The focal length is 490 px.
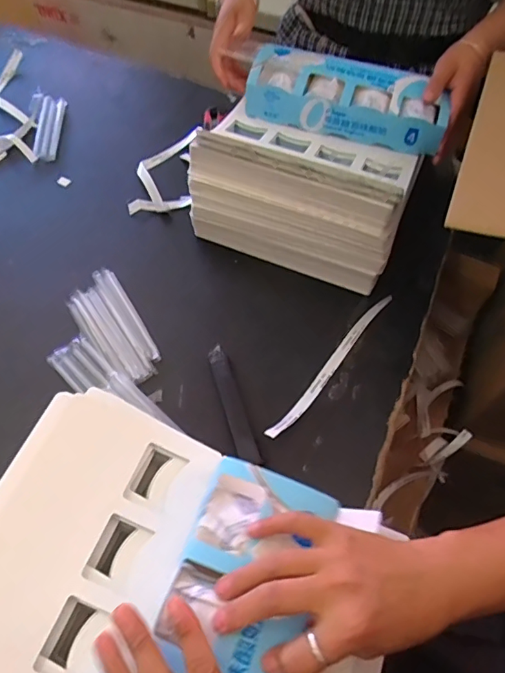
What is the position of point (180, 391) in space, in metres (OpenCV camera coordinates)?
(-0.085, 0.065, 0.586)

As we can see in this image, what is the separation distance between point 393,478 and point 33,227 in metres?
0.614

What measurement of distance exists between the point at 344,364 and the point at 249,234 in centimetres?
21.3

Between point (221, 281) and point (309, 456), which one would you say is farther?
point (221, 281)

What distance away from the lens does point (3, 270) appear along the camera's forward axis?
2.204 ft

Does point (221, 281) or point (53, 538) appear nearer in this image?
point (53, 538)

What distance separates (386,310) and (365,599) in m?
0.403

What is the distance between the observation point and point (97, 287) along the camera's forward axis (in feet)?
2.114

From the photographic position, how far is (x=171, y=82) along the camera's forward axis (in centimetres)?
87.6

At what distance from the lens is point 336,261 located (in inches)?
25.15

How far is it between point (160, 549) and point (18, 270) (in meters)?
0.448

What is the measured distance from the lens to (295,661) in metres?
0.288

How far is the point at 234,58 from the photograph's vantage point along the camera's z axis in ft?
2.251

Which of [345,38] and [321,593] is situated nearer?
[321,593]

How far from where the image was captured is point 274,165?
0.592 metres

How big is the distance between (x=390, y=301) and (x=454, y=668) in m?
0.393

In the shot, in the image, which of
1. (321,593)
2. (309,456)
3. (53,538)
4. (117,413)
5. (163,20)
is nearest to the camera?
(321,593)

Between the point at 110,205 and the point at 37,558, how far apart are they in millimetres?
506

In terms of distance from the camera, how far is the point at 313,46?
77.7 cm

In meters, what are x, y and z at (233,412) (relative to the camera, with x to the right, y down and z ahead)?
(-0.022, 0.087, 0.567)

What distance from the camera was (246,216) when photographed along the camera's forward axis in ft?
2.094

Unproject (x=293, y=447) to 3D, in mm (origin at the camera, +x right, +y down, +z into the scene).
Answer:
(46, 125, 557)

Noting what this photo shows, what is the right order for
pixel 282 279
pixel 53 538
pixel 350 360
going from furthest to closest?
pixel 282 279, pixel 350 360, pixel 53 538
